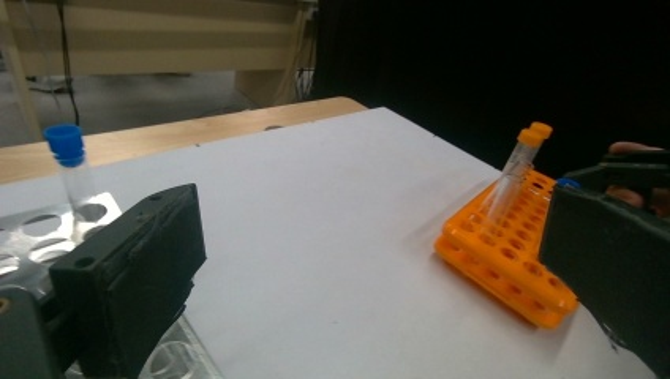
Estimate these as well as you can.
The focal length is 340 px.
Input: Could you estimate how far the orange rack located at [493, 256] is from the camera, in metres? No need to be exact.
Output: 0.31 metres
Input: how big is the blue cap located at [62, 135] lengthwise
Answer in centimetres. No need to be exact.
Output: 2 centimetres
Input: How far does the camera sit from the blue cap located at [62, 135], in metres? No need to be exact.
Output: 0.18 metres
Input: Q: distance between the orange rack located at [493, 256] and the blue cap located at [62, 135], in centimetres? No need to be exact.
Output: 33 centimetres
